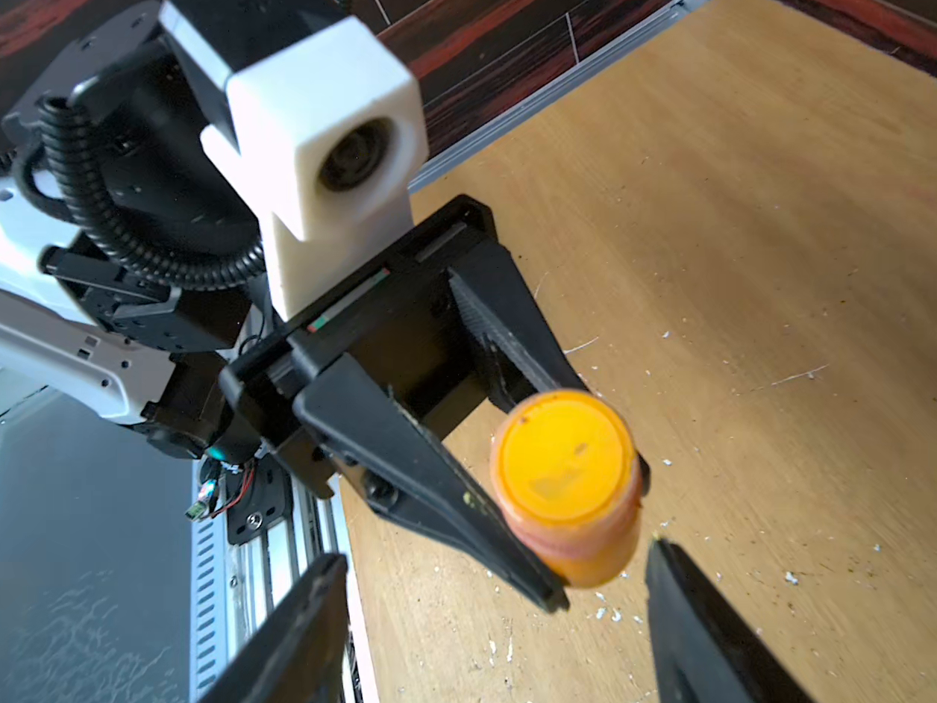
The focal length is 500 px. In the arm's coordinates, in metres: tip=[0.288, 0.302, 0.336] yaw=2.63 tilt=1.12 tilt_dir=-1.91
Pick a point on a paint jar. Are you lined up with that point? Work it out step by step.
Paint jar: pixel (573, 542)
Going straight down, the gripper lands at: (539, 600)
Gap right in the picture ≈ 0.013 m
Gap up in the picture ≈ 0.007 m
Picture right, in the arm's axes = (cos(yaw), sin(yaw)) = (cos(2.63), sin(2.63)) = (-0.872, 0.490)
Picture up, in the arm's axes = (-sin(yaw), cos(yaw)) = (-0.490, -0.872)
Move = gap right × picture right + gap up × picture up = 0.013 × (-0.872, 0.490) + 0.007 × (-0.490, -0.872) = (-0.015, 0.000) m
Goal = tip + move = (0.288, 0.302) + (-0.015, 0.000) = (0.273, 0.302) m
Length of the move = √((-0.015)² + 0.000²) = 0.015 m
Lined up (within 0.02 m)? 0.015 < 0.02, so yes
